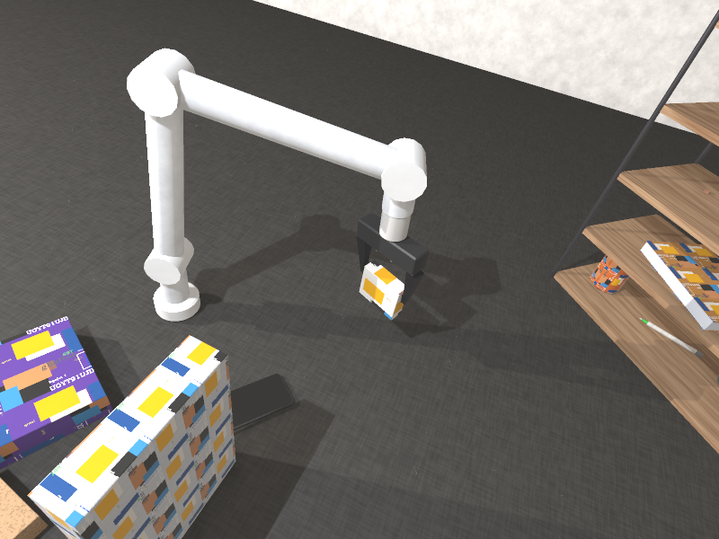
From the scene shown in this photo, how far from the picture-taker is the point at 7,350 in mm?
729

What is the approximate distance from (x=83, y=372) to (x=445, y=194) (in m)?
1.04

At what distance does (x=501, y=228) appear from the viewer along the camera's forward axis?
1.29 m

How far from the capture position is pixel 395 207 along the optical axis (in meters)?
0.67

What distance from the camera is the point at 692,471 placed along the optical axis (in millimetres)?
827

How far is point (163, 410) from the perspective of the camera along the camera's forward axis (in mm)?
455

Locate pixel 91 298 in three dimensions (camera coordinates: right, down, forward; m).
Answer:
(-0.532, 0.058, 0.892)

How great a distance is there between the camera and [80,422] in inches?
27.61

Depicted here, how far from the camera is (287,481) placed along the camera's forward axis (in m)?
0.70

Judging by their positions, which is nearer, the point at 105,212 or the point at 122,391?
the point at 122,391

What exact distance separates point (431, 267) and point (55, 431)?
81.6cm

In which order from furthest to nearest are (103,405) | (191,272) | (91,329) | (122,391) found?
(191,272) > (91,329) > (122,391) > (103,405)

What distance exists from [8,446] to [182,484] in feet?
0.96

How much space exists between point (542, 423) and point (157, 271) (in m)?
0.76

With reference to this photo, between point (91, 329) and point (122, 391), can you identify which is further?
point (91, 329)

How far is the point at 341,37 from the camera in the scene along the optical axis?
228.2 centimetres

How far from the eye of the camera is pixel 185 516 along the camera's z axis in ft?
1.99

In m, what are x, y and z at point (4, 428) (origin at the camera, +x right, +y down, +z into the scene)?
(-0.508, 0.227, 0.644)

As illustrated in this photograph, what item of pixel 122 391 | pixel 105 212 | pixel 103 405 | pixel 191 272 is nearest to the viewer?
pixel 103 405

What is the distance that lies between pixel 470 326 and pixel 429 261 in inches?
8.33

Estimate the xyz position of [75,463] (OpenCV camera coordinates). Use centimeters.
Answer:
(-25.7, 17.6, 40.7)

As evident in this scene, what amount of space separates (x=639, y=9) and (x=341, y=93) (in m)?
1.32
